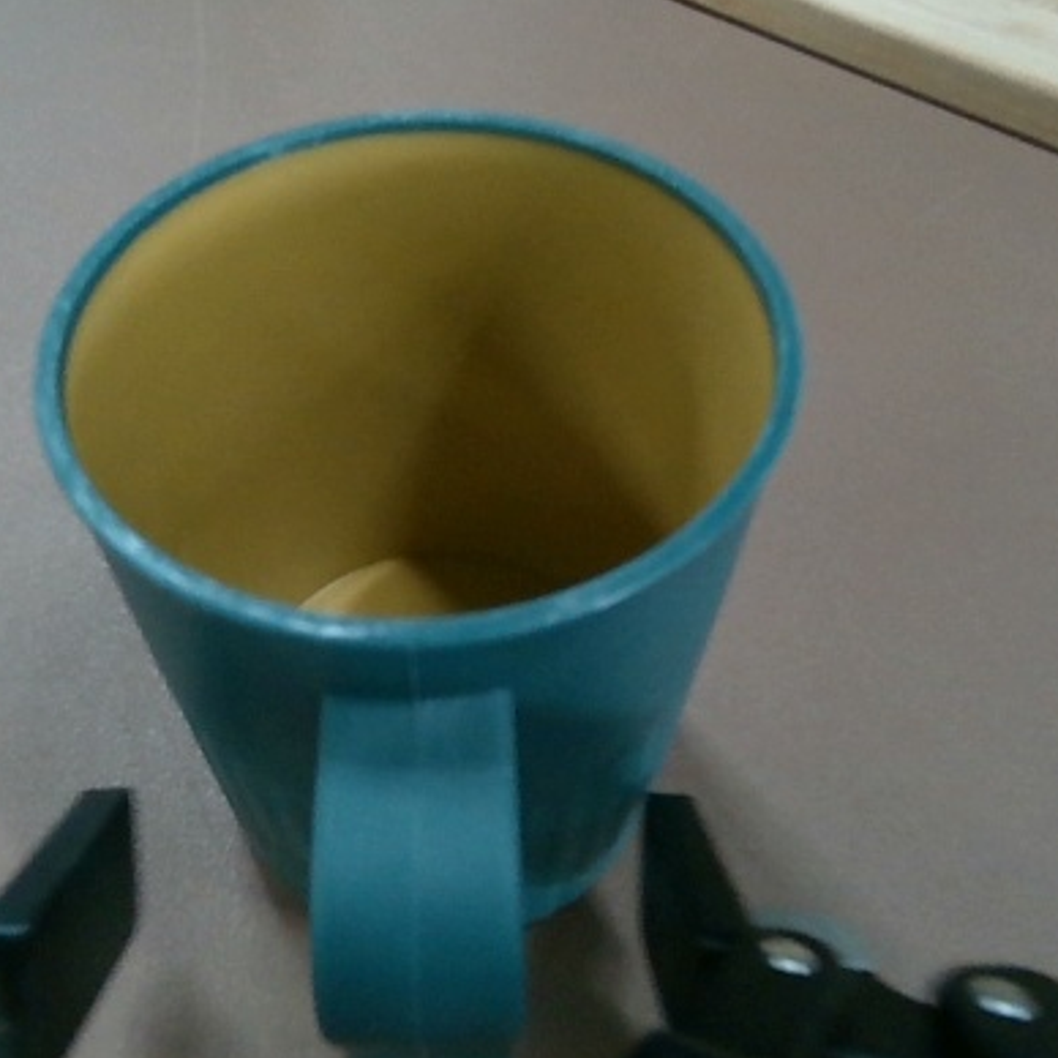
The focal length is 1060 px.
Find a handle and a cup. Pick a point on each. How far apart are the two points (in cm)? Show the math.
Handle: at (418, 868), depth ≈ 8.8 cm
Cup: at (418, 396), depth ≈ 17.4 cm
Difference in the image plane ≈ 4.5 cm
Depth difference = 17.4 - 8.8 = 8.6 cm
Distance = sqrt(difference in the image plane^2 + depth difference^2) = sqrt(4.5^2 + 8.6^2) = 9.7 cm
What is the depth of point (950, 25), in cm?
32.8
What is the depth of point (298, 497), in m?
0.181
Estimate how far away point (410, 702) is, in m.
0.094
